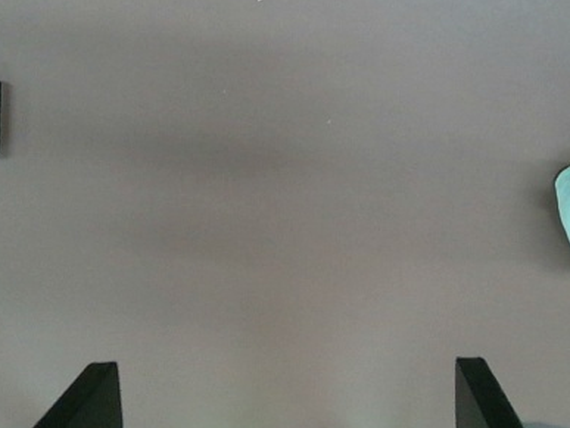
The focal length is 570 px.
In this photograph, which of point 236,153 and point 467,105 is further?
point 236,153

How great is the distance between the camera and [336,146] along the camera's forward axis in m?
0.582

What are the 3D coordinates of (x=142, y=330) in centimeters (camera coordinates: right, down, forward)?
(-16.5, 13.4, 69.0)

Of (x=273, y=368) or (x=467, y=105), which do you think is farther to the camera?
(x=273, y=368)

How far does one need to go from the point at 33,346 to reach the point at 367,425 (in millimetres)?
413

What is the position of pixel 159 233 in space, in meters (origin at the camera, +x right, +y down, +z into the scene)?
(-0.136, 0.020, 0.639)

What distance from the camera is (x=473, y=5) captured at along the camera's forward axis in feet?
1.687

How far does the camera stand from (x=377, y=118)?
1.858ft

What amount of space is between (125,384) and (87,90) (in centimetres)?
35.9

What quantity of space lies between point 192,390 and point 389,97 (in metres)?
0.423

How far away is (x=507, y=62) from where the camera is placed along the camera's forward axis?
53.2 centimetres

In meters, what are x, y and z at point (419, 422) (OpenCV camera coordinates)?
(0.164, 0.253, 0.705)

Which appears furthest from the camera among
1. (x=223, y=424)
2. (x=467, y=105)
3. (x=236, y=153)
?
(x=223, y=424)

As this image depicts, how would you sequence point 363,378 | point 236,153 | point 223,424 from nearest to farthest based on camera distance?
point 236,153 → point 363,378 → point 223,424

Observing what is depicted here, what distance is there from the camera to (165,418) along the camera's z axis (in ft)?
2.419

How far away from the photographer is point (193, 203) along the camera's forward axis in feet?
2.041

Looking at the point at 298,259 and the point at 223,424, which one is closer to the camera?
the point at 298,259

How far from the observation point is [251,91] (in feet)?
1.866

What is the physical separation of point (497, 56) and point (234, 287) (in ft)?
1.225

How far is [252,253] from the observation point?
63.8cm

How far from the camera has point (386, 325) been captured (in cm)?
65.7

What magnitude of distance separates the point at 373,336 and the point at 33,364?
41.0 cm

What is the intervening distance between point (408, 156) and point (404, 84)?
2.96 inches
